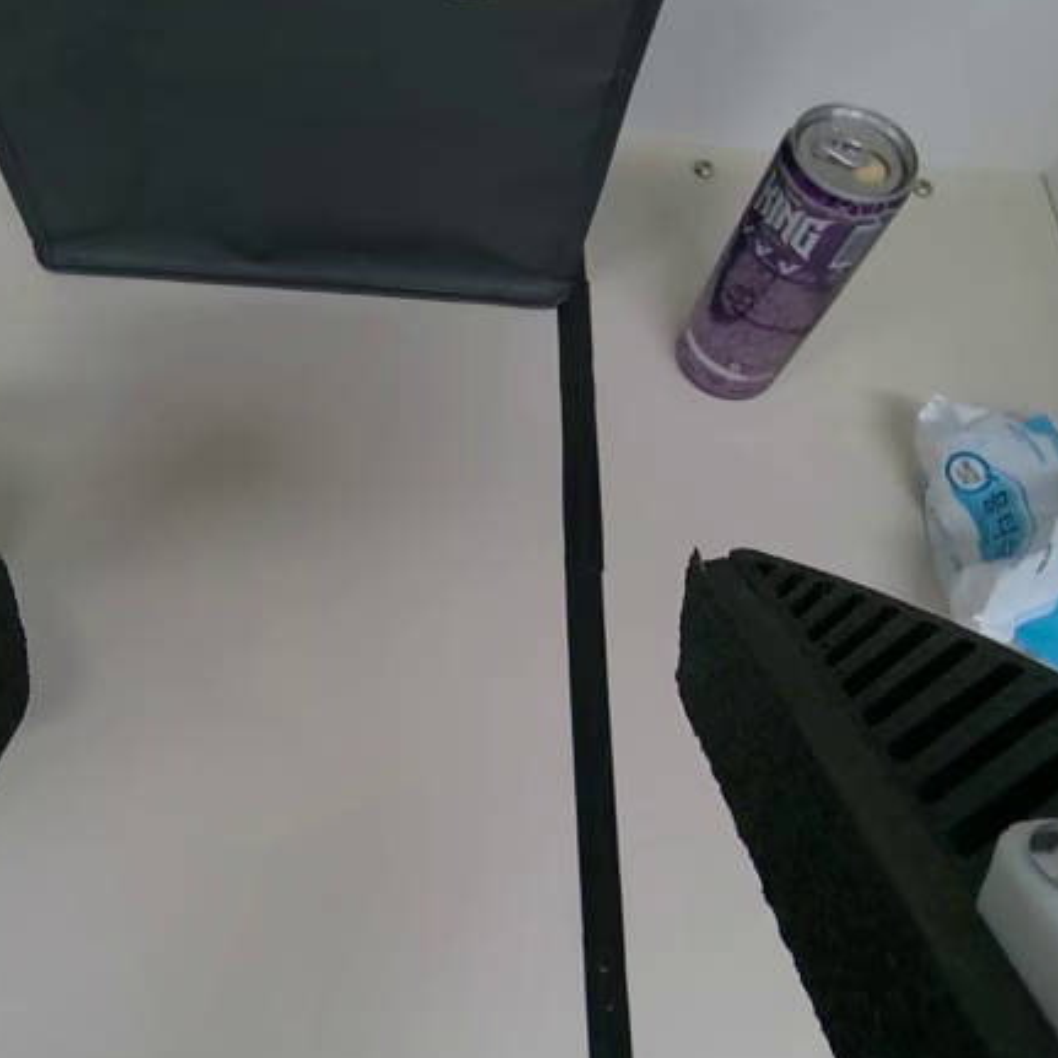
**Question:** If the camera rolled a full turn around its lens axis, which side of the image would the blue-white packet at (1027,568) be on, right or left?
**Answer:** right

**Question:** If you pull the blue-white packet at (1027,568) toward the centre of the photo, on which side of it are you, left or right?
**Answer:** left

